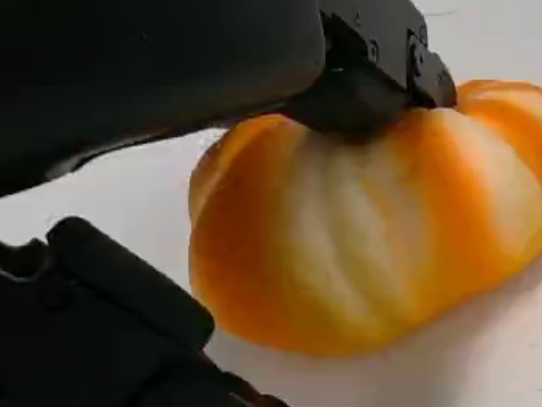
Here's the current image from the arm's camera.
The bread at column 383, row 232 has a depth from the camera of 138 millimeters.
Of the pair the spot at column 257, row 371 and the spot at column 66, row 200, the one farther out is the spot at column 66, row 200.
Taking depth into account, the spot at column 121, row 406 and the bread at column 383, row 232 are 72 millimeters apart.
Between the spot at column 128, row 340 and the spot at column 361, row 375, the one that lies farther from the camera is the spot at column 361, row 375.
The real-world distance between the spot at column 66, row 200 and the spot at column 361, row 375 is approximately 190 millimeters.
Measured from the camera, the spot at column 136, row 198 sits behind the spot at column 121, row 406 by 189 millimeters.
